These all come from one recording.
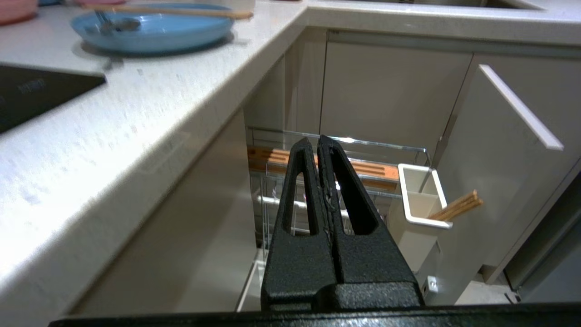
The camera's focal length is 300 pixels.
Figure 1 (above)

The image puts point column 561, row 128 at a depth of 65.9 centimeters.
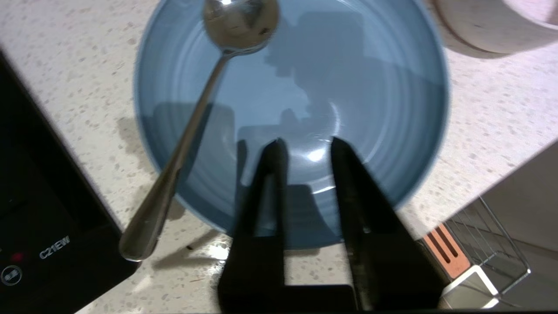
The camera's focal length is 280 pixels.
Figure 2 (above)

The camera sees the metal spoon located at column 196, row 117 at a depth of 17.7 centimeters.
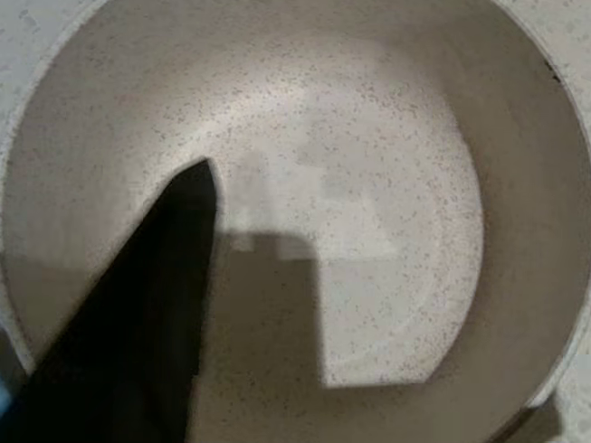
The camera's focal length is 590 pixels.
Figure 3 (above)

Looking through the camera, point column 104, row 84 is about 13.9 centimeters away.
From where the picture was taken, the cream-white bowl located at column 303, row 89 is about 16.6 centimeters away.
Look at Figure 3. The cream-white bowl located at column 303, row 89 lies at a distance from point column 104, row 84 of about 5.3 centimeters.
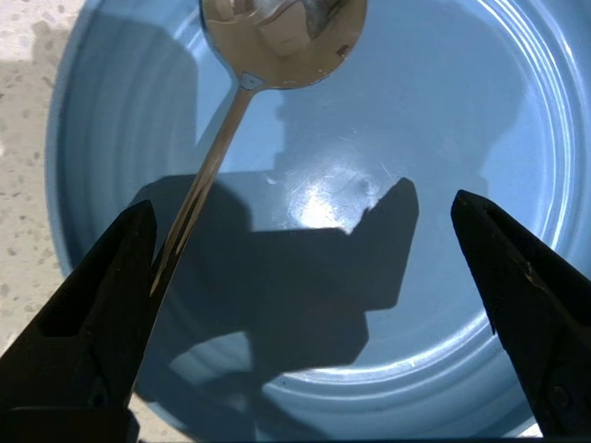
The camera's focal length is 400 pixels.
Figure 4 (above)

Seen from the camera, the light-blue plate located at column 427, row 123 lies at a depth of 14.2 centimeters.
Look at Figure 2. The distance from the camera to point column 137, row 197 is 19.6 centimeters.
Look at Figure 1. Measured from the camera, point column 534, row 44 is 57.5 centimeters away.
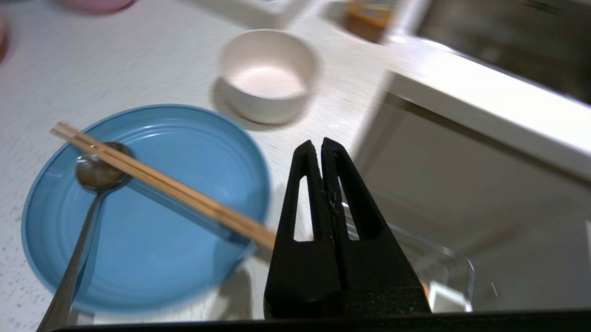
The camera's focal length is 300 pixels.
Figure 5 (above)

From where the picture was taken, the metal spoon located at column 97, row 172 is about 27.3 centimeters away.
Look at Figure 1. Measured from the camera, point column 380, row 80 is 69.7 centimeters away.
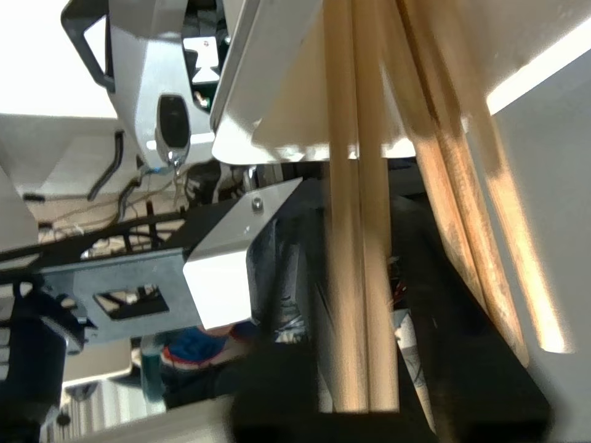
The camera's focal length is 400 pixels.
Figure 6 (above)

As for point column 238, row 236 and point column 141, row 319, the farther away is point column 141, row 319.
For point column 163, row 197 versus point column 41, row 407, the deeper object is point column 163, row 197.
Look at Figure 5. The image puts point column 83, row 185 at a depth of 26.9 centimeters.
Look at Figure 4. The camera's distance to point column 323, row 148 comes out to 13.5 centimeters.
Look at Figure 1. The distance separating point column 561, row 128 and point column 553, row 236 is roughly 33.7 centimeters.
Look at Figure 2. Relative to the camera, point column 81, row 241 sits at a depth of 19.0 centimeters.
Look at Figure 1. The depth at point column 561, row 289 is 85.5 centimeters.
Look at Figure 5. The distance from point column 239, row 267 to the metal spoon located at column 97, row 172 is 15.7 centimeters.
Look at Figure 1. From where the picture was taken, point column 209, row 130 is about 26.6 centimeters away.
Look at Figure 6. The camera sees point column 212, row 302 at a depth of 37.8 centimeters.
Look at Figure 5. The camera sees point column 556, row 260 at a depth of 44.3 centimeters.
